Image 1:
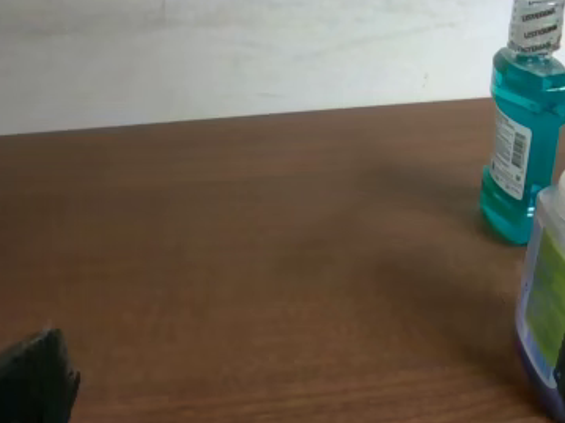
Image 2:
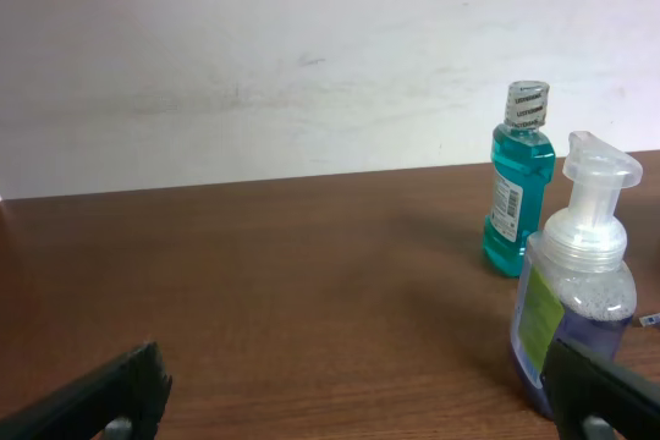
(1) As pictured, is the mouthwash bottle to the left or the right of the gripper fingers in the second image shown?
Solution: Right.
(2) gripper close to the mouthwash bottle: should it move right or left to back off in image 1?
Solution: Left.
